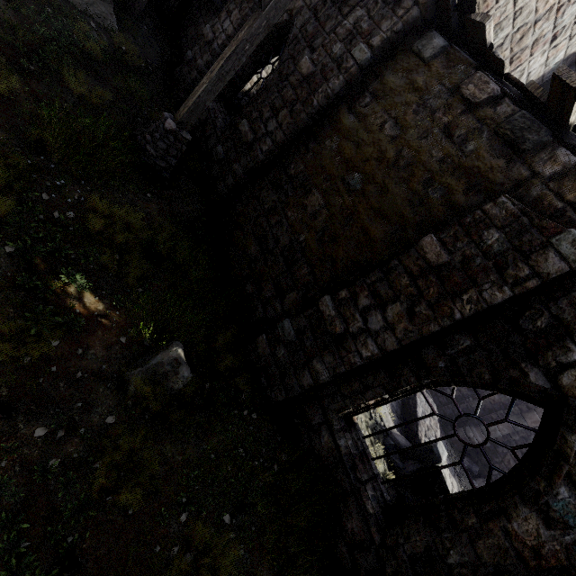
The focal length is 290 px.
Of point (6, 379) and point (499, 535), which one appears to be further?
point (499, 535)

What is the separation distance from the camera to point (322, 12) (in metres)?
7.07

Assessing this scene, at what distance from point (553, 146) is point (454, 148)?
128 cm

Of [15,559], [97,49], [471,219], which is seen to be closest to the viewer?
[15,559]

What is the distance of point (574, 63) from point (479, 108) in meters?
6.70

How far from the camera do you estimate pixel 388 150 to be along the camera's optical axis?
5535mm

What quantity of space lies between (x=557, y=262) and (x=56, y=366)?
659 centimetres

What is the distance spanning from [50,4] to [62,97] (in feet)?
7.66

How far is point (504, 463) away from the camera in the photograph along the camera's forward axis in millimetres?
14523

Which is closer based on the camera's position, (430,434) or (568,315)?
(568,315)

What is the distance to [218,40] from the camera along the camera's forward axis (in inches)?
348

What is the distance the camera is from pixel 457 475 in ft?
43.2

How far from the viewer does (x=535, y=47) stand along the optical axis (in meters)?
7.23

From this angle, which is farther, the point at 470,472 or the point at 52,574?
the point at 470,472

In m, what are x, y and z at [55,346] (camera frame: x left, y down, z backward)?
(3.12, 0.78, -3.86)

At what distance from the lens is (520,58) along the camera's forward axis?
24.2 feet

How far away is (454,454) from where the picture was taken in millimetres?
14461

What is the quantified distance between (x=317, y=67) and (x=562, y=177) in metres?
5.26

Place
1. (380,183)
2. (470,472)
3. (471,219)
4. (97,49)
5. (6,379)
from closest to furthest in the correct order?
(6,379) → (471,219) → (380,183) → (97,49) → (470,472)

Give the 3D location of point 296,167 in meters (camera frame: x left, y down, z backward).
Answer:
(-0.20, -2.81, -6.74)

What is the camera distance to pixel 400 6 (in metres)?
5.57

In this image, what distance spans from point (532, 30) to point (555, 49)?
1.40 metres

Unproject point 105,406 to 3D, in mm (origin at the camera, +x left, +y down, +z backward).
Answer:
(2507, 1628, -3961)
